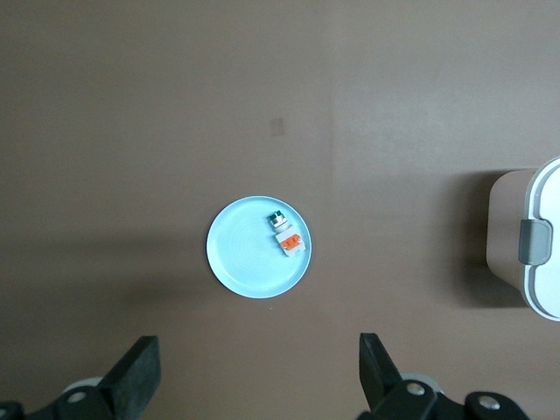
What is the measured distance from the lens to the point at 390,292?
62.9cm

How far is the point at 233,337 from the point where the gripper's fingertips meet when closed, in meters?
0.51

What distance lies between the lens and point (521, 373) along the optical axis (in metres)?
0.65

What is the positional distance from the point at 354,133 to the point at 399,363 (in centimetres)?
44.1

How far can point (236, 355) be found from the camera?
0.64 meters

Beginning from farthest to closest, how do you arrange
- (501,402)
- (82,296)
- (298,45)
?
1. (82,296)
2. (298,45)
3. (501,402)

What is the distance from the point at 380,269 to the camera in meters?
0.62

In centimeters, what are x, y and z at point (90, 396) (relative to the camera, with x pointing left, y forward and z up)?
(5.9, 10.3, -5.6)

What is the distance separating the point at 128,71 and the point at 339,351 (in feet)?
2.07

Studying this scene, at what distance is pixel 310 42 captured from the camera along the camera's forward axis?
57.7cm

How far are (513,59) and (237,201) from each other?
0.54m

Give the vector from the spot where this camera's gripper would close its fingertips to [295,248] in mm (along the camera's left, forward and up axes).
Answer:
(-32, 425, 3)

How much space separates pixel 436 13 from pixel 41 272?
0.84m

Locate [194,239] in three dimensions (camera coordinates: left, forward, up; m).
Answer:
(0.159, 0.611, -0.046)

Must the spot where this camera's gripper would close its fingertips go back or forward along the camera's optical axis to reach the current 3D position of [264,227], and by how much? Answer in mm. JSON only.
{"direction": "forward", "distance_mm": 443}

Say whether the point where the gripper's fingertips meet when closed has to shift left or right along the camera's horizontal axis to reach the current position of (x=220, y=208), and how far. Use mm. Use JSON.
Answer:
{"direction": "left", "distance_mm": 101}

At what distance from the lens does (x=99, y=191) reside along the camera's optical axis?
59.9cm

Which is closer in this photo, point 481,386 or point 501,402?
point 501,402

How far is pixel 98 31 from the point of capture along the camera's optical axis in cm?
56.9

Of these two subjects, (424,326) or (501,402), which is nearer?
(501,402)

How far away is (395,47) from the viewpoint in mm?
581

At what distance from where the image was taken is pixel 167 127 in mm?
589

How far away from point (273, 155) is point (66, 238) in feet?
1.32

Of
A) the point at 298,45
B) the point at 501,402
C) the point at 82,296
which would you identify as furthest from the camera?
the point at 82,296

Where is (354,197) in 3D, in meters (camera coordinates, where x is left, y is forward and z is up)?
(-0.128, 0.608, 0.030)

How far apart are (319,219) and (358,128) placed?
0.571 feet
